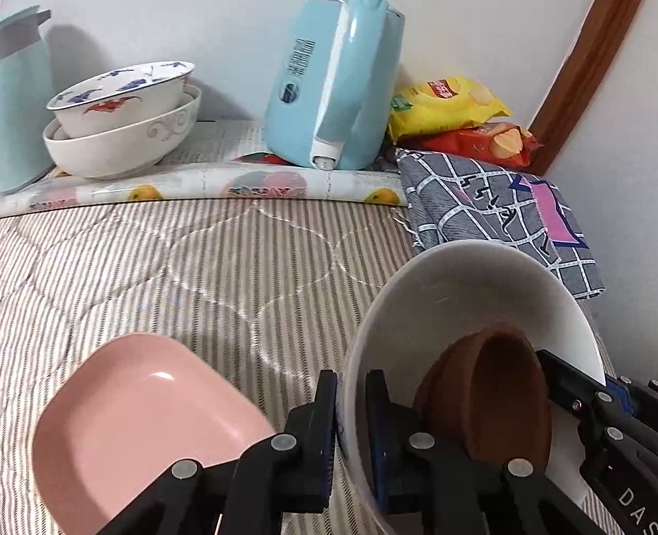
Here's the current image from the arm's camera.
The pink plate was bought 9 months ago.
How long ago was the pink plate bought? 9 months ago
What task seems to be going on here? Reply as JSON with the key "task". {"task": "handling a large white bowl with a brown bowl-like object inside it"}
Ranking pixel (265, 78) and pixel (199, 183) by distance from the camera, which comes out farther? pixel (265, 78)
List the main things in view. pink plate, white bowls, brown bowl-like object, light blue containers, snack packets, patterned cloth, black grippers
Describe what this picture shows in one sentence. Black robot grippers reach over a striped, quilted cover holding a pink plate and a large white bowl with a brown bowl-like object in it, with light blue containers, stacked bowls, snack packets and a folded cloth behind.
